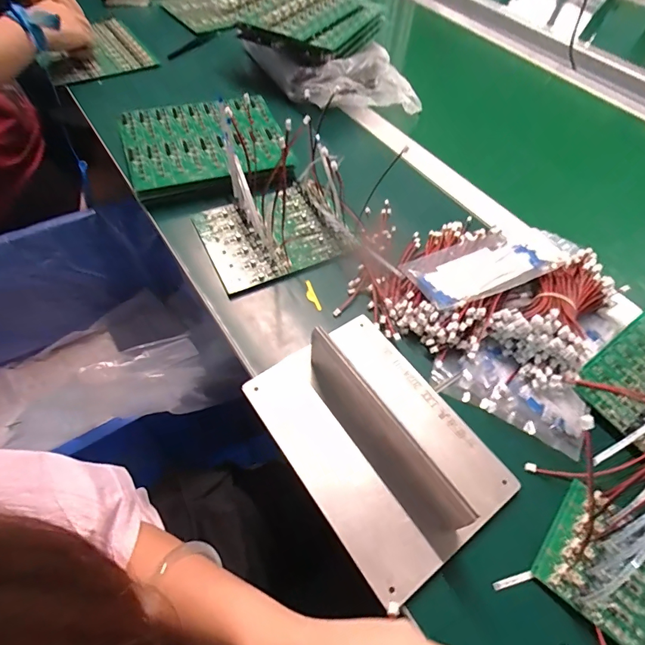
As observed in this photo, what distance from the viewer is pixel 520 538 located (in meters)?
0.298

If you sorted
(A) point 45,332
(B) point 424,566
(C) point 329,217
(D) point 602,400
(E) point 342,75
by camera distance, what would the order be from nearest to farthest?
(B) point 424,566 → (D) point 602,400 → (C) point 329,217 → (E) point 342,75 → (A) point 45,332

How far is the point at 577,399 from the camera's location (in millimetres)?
355

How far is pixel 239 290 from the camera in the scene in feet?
1.357

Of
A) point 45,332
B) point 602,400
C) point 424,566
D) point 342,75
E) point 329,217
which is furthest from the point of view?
point 45,332

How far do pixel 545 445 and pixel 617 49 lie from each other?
1363 millimetres

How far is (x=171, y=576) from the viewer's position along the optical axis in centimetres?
25.7

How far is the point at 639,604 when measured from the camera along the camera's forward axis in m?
0.269

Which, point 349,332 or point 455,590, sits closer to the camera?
point 455,590

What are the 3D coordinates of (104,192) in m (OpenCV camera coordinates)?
(-0.387, -0.231, 0.691)

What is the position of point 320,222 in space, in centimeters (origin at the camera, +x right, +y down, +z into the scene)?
(-0.2, -11.8, 46.2)

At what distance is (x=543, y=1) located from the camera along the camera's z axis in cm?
138.6

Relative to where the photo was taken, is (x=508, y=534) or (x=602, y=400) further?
(x=602, y=400)

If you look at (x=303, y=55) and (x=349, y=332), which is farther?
(x=303, y=55)

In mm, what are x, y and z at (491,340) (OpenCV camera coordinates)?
(164, 18, 379)

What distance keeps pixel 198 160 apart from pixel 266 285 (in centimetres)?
19.2

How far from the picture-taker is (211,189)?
1.549 ft

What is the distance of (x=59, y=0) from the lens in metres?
0.559

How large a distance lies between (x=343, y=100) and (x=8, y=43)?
1.582 feet

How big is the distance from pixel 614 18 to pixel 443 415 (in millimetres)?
1395

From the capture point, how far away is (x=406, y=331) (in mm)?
395

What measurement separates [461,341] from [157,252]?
0.604m

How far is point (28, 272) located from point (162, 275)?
0.220m
